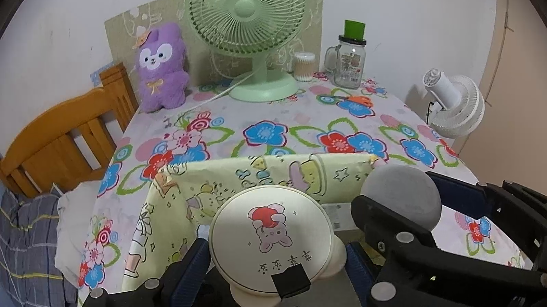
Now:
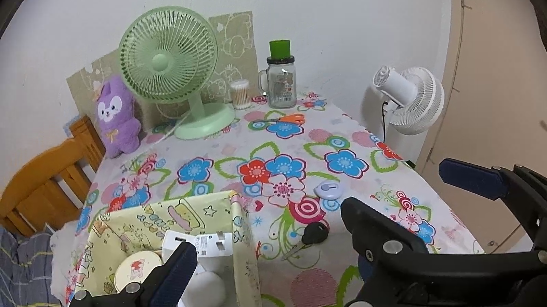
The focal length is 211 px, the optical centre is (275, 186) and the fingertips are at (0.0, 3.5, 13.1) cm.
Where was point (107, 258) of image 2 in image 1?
[169, 229]
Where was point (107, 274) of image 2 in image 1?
[169, 253]
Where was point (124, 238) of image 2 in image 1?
[193, 202]
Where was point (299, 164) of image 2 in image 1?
[380, 144]
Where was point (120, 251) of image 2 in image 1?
[185, 220]
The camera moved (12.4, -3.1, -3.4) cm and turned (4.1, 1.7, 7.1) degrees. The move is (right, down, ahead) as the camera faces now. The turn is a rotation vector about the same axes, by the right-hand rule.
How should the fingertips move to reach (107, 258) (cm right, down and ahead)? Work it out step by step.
In image 1: (169, 229)
Lens distortion: too large to triangulate
Estimated depth ~ 19.3 cm
Right of the camera ~ -21.6 cm
Down from the camera ~ 9.3 cm
Offset = (right, down, depth) - fingertips = (-21.6, 9.3, 19.3) - (0.0, 3.5, 13.1) = (-21.6, 5.8, 6.2) cm
If I closed now, would that point be between the fingertips? no
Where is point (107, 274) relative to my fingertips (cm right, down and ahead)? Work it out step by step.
In image 1: (169, 253)
Lens distortion: too large to triangulate
Estimated depth ~ 18.2 cm
Right of the camera ~ -21.0 cm
Down from the camera ~ 11.0 cm
Offset = (right, down, depth) - fingertips = (-21.0, 11.0, 18.2) - (0.0, 3.5, 13.1) = (-21.0, 7.5, 5.1) cm
If I closed now, would that point be between the fingertips? no
